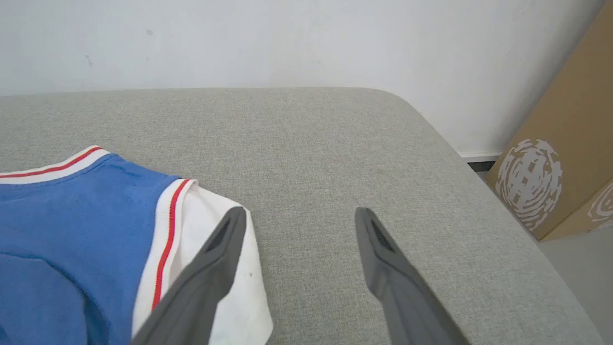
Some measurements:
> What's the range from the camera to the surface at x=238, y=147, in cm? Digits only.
31.1
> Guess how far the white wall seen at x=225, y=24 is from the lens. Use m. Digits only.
0.513
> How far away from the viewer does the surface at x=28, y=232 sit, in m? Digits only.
0.197
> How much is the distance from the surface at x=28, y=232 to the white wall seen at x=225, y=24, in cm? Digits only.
45.4
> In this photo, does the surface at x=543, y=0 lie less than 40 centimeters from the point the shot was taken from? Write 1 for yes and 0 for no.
0
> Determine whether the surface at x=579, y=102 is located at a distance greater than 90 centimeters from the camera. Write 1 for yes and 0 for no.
0
